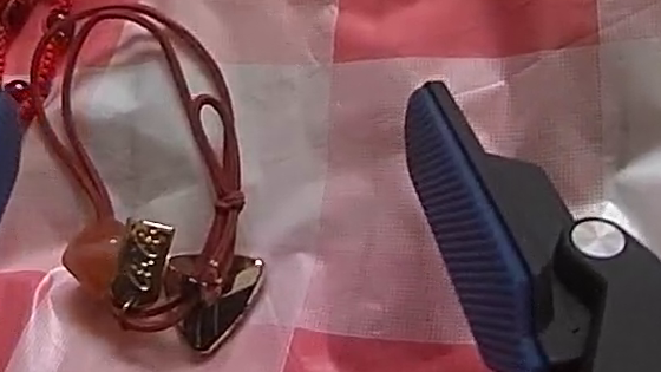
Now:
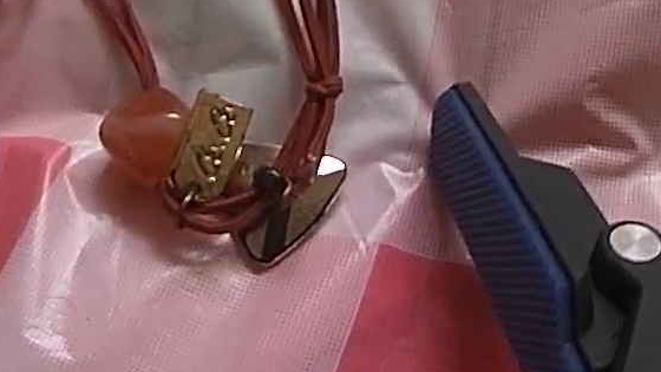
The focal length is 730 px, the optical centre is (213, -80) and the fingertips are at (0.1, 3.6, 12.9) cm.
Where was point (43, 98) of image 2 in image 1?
[29, 237]
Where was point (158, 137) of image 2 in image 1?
[102, 259]
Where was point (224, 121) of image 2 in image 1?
[150, 241]
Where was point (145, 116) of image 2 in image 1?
[94, 243]
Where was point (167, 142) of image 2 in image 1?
[108, 263]
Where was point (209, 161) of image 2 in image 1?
[141, 274]
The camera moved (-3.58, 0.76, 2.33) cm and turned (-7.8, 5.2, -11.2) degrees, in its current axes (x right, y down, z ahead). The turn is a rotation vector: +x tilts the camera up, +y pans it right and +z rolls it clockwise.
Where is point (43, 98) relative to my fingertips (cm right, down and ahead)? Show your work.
Match in image 1: (29, 237)
Lens distortion: too large to triangulate
Depth by eye ~ 13.1 cm
Right of the camera ~ -3.2 cm
Down from the camera ~ 3.3 cm
Offset = (right, down, depth) - fingertips = (-3.2, 3.3, 13.1) - (0.1, 3.6, 12.9) = (-3.3, -0.3, 0.2) cm
If I closed now, would that point be between the fingertips? maybe
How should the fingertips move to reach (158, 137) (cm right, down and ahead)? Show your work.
Match in image 1: (102, 259)
Lens distortion: too large to triangulate
Depth by eye ~ 11.3 cm
Right of the camera = (x - centre x) * depth / focal length = (158 - 213) * 11.3 / 730 = -0.9 cm
Down from the camera = (y - centre y) * depth / focal length = (137 - (-80)) * 11.3 / 730 = 3.4 cm
Offset = (right, down, depth) - fingertips = (-0.9, 3.4, 11.3) - (0.1, 3.6, 12.9) = (-1.0, -0.2, -1.6) cm
If I closed now, would that point be between the fingertips? yes
